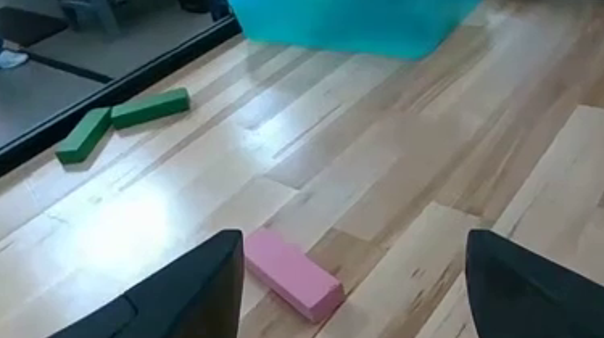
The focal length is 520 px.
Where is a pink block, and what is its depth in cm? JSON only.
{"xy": [295, 272], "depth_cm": 29.1}
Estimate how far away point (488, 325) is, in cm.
9.5
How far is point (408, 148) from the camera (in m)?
0.388
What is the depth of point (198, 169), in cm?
42.2
